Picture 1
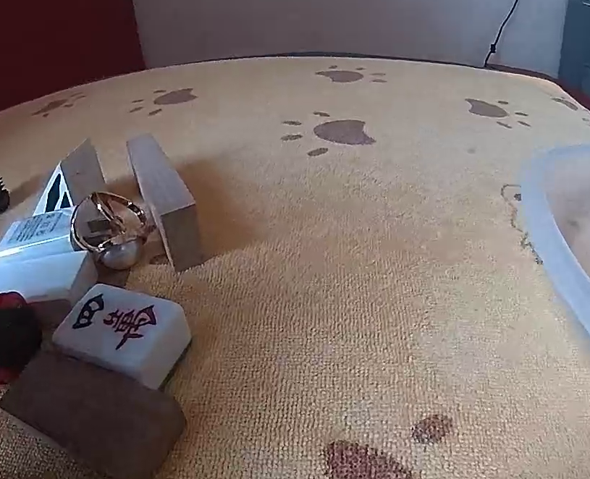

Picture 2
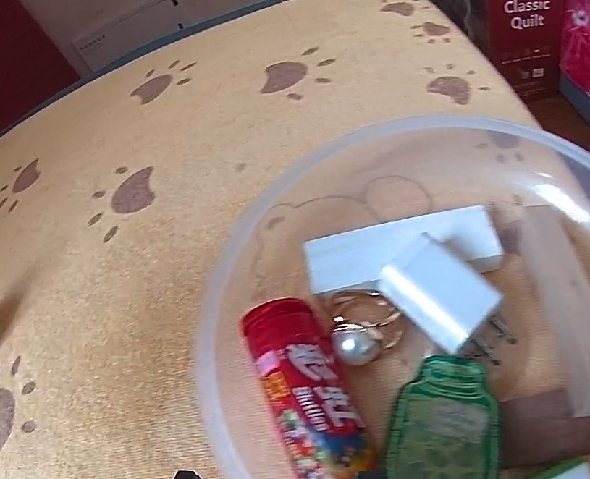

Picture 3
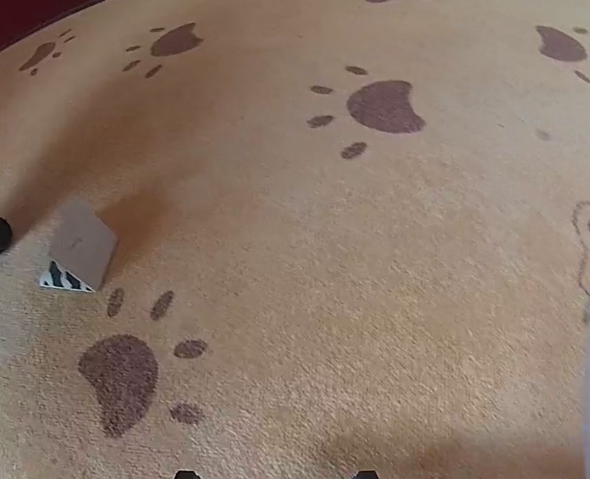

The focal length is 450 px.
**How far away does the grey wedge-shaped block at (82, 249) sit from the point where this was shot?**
18.4 centimetres

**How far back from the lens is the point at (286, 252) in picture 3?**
18.8 centimetres

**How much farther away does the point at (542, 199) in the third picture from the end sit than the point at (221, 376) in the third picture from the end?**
2.5 centimetres

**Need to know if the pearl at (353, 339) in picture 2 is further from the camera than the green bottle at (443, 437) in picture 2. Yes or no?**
yes

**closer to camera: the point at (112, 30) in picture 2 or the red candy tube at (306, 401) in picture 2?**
the red candy tube at (306, 401) in picture 2

